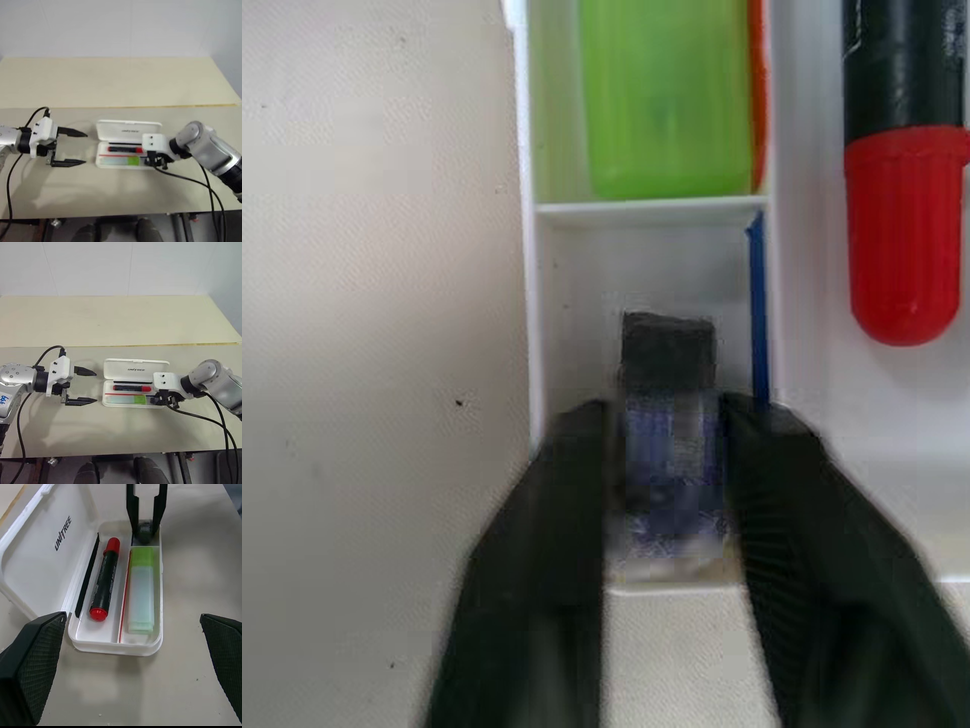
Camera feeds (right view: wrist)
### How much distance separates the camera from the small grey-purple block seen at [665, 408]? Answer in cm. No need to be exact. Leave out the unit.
9

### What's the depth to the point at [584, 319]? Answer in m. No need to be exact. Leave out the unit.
0.10

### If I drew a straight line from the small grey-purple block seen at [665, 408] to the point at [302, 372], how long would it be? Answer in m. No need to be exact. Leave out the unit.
0.06

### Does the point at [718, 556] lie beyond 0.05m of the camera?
yes

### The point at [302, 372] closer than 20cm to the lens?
yes

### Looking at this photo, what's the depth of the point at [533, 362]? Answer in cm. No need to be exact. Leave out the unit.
10

